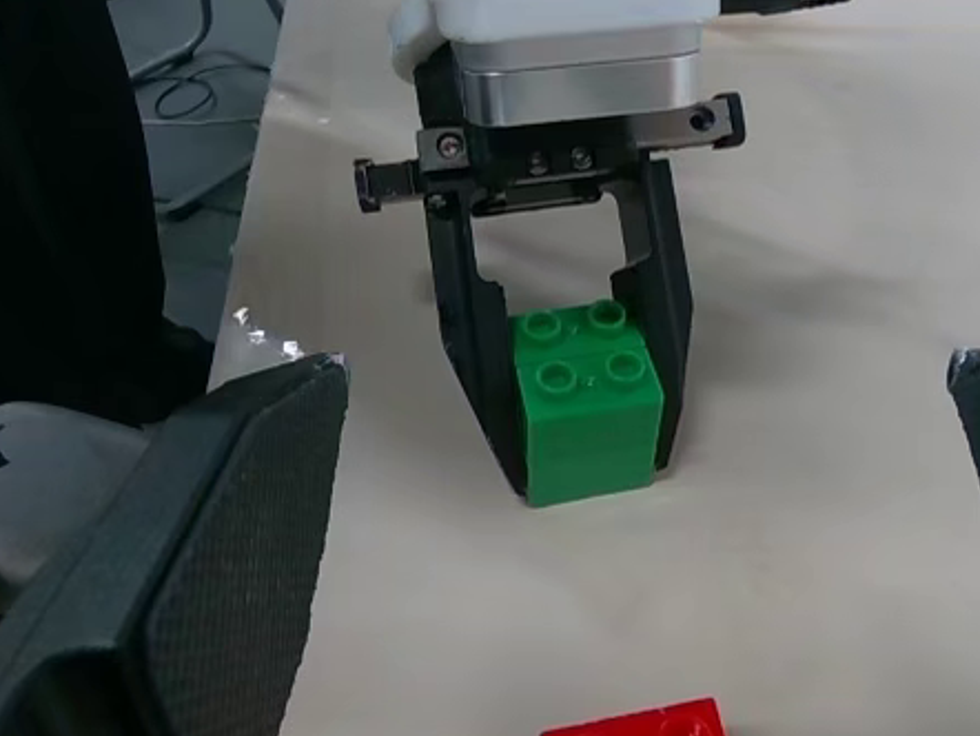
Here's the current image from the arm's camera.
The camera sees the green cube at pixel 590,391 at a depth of 19 cm.
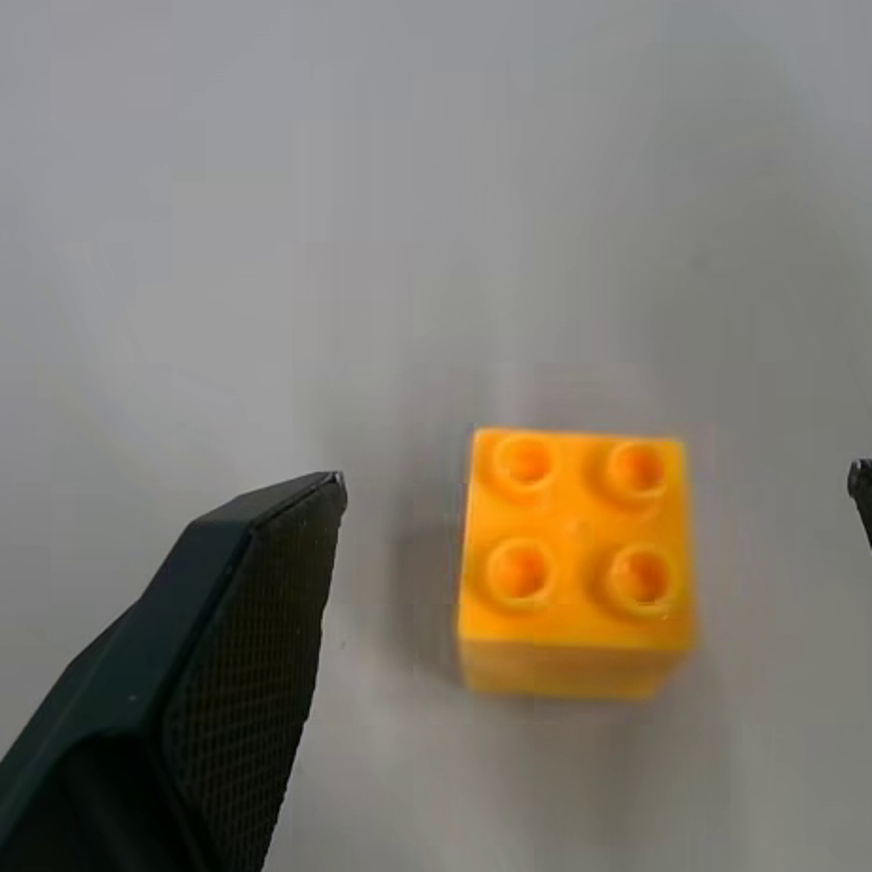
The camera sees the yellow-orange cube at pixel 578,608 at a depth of 11 cm.
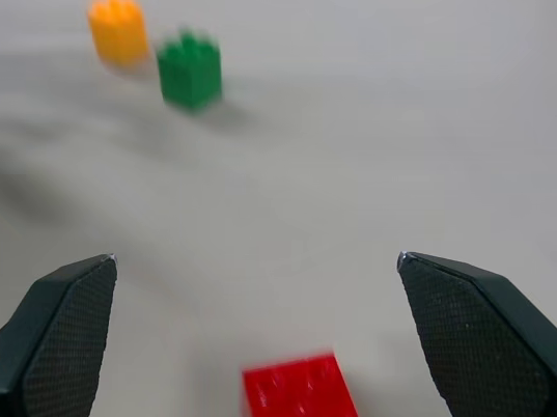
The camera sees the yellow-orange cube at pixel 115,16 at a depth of 30 cm.
